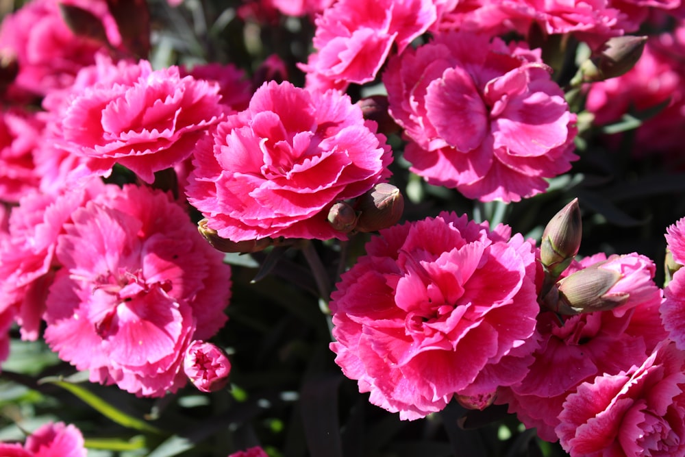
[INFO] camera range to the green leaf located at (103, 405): 10.2 in.
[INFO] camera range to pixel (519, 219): 11.2 in.
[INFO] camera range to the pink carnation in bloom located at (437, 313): 7.7 in.
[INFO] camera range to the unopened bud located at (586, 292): 7.5 in.
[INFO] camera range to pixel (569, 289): 7.6 in.
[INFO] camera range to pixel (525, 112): 8.8 in.
